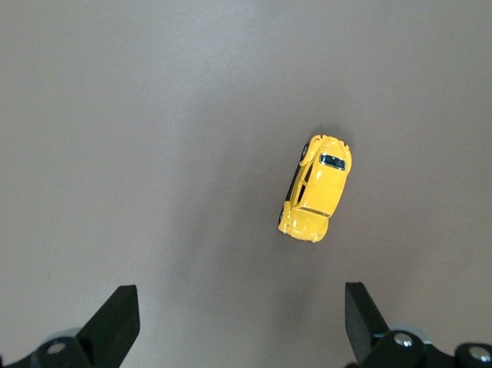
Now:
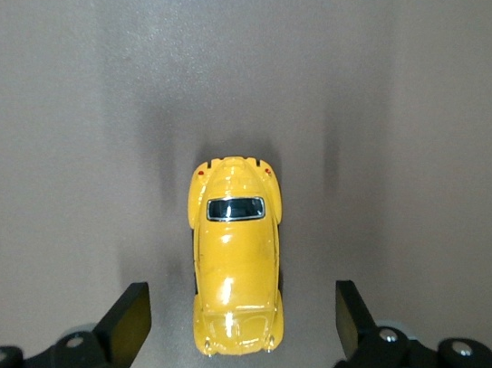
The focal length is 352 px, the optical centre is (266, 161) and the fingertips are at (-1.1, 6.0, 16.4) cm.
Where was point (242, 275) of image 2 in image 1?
[323, 194]
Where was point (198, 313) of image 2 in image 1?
[291, 207]
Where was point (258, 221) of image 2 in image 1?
[341, 171]
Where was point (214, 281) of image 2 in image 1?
[309, 192]
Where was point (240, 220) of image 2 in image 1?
[333, 167]
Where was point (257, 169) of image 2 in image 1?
[344, 147]
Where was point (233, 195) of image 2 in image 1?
[333, 155]
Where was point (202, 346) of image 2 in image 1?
[282, 226]
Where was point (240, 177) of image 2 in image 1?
[337, 148]
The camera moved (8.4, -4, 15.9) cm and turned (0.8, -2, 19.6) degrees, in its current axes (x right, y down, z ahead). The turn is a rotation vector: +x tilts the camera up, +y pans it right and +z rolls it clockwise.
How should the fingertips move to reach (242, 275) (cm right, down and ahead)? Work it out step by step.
In image 1: (323, 194)
Lens distortion: small
Corrected for the turn = (323, 194) rotated by (-0.8, 2, -19.6) degrees = (344, 176)
Shift in x = 344 − 242 = 102 px
Pixels from centre = 344 − 266 = 78 px
Depth = (focal length × move right − pixels from centre × move ahead) ÷ shift = (352 × 8.4 − 78 × 15.9) ÷ 102 = (2956.8 − 1240.2) ÷ 102 = 1716.6 ÷ 102 = 16.8 cm
Right of the camera = (x − centre x) × depth ÷ focal length = (242 − 266) × 16.8 ÷ 352 = -1.1 cm
Down from the camera = (y − centre y) × depth ÷ focal length = (275 − 161) × 16.8 ÷ 352 = 5.4 cm
From the fingertips = (right, down, depth) − fingertips = (-1.1, 5.4, 16.8) − (-1.1, 6.0, 16.4) = (0.0, -0.6, 0.4) cm
Would the fingertips close on that exact spot? maybe
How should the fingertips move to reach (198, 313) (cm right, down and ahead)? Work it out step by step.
In image 1: (291, 207)
Lens distortion: small
Corrected for the turn = (291, 207) rotated by (-0.8, 2, -19.6) degrees = (318, 199)
Shift in x = 318 − 198 = 120 px
Pixels from centre = 318 − 266 = 52 px
Depth = (focal length × move right − pixels from centre × move ahead) ÷ shift = (352 × 8.4 − 52 × 15.9) ÷ 120 = (2956.8 − 826.8) ÷ 120 = 2130 ÷ 120 = 17.8 cm
Right of the camera = (x − centre x) × depth ÷ focal length = (198 − 266) × 17.8 ÷ 352 = -3.4 cm
Down from the camera = (y − centre y) × depth ÷ focal length = (313 − 161) × 17.8 ÷ 352 = 7.7 cm
From the fingertips = (right, down, depth) − fingertips = (-3.4, 7.7, 17.8) − (-1.1, 6.0, 16.4) = (-2.3, 1.7, 1.4) cm
Would the fingertips close on that exact spot? no
